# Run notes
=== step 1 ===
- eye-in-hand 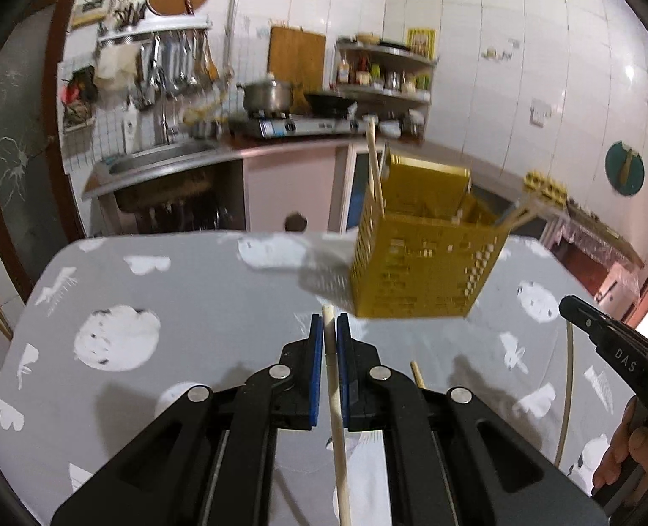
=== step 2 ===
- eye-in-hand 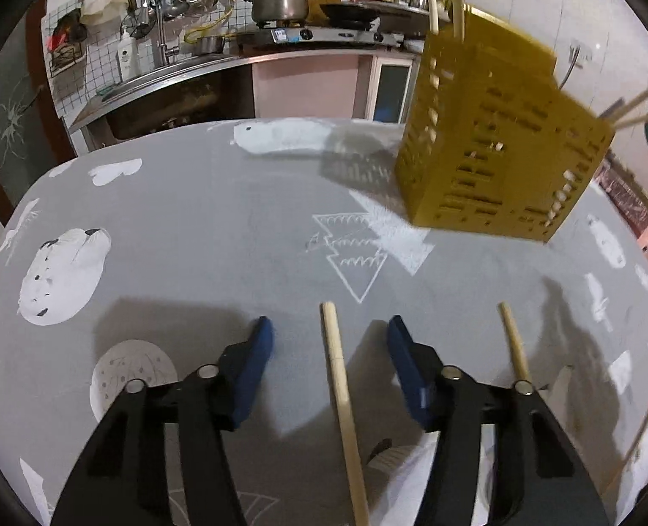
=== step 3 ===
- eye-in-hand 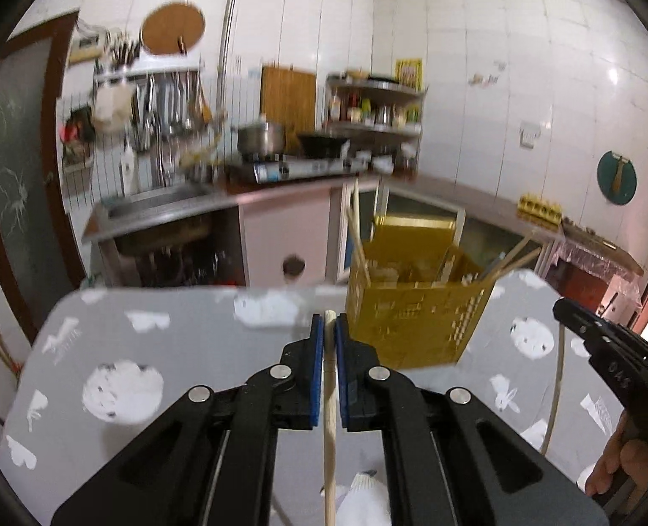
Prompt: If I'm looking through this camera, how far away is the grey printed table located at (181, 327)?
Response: 0.32 m

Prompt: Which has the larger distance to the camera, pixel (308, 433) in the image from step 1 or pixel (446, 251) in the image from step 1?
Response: Pixel (446, 251) in the image from step 1

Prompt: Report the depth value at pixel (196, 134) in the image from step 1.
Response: 1.09 m

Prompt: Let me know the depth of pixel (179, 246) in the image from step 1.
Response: 0.35 m

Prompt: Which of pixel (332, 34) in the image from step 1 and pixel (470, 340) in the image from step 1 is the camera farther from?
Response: Pixel (332, 34) in the image from step 1

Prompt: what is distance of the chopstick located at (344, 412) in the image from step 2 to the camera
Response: 0.10 m

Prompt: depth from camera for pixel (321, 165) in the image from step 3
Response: 1.24 m

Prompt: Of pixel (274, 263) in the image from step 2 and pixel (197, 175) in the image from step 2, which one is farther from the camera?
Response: Pixel (197, 175) in the image from step 2

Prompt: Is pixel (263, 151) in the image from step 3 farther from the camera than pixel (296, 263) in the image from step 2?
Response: Yes

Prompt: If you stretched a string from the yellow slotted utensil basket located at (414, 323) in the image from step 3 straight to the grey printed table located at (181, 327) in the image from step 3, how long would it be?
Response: 0.30 m

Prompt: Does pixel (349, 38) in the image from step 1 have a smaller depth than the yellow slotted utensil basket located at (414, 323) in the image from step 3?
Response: No

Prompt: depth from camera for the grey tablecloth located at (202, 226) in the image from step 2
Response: 0.16 m

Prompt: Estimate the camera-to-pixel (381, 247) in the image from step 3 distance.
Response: 0.29 m

